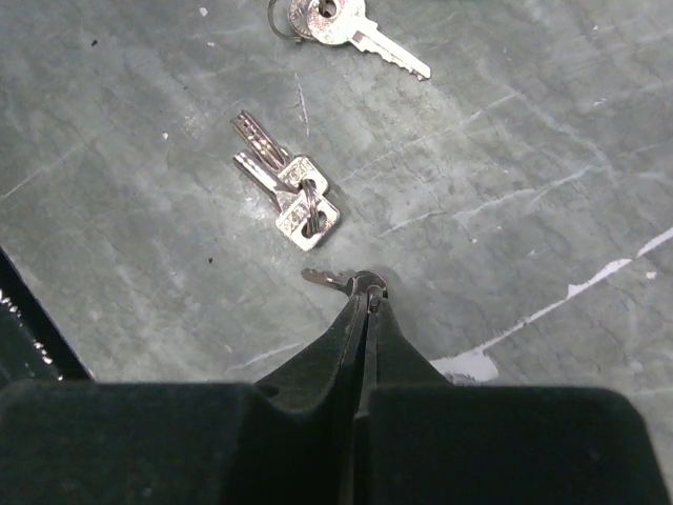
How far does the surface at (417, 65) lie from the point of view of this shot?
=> 14.7 cm
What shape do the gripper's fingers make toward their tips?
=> A narrow, tapering point
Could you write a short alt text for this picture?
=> A dark gripper reaches down toward one of several small bunches of metal items on a scuffed surface.
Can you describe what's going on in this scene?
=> Several keys on rings are spread out over a worn grey-green surface with pale streaks and scratches. A dark two-fingered gripper comes in from the bottom, with its tips at the nearest key. A dark edge with shiny specks shows at the lower left.
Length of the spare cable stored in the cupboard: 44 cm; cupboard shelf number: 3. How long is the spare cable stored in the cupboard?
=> The spare cable is 44 cm long.
